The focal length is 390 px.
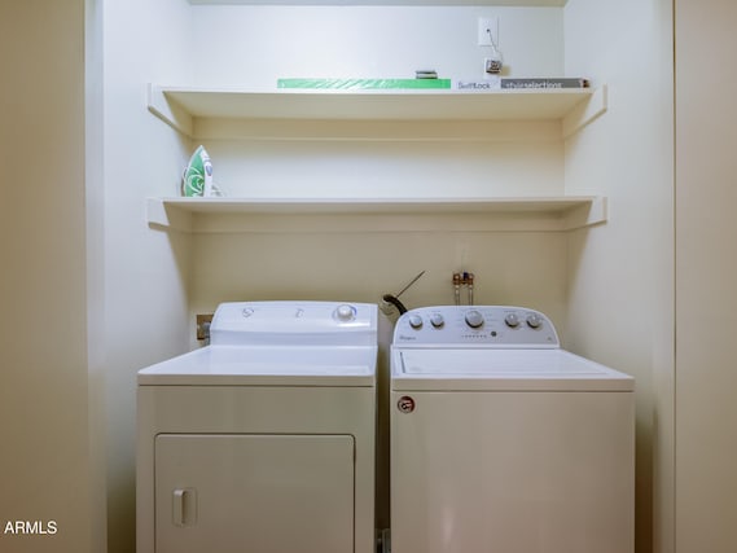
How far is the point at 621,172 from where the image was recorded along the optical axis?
4.14 ft

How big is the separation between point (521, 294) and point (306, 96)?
1226mm

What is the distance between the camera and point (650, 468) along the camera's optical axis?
1085 millimetres

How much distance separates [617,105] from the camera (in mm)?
1282

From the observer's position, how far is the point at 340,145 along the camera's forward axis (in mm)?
1766

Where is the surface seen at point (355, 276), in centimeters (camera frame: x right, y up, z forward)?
(-6, 0, 176)

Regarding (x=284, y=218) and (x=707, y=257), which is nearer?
(x=707, y=257)

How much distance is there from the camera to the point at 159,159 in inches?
57.9

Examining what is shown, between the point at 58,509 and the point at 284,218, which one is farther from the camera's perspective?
the point at 284,218

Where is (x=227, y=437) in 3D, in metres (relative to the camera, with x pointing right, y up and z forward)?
(-0.36, -0.42, 1.02)

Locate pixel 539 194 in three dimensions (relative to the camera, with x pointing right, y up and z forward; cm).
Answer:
(77, 37, 173)

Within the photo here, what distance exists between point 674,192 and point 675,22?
407 millimetres

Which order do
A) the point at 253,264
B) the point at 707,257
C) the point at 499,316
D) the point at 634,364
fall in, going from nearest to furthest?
the point at 707,257 → the point at 634,364 → the point at 499,316 → the point at 253,264

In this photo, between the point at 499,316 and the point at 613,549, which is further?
the point at 499,316

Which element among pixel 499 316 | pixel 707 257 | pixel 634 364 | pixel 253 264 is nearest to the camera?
pixel 707 257

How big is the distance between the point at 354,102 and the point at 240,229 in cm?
73

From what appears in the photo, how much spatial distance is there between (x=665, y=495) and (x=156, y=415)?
131 cm

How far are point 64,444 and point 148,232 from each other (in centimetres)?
70

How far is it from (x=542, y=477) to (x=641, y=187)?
0.87 meters

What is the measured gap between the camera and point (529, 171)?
5.73 ft

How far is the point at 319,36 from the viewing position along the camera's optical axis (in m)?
1.76

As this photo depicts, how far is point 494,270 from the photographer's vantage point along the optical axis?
1.74 meters

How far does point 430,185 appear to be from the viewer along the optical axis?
5.80 feet
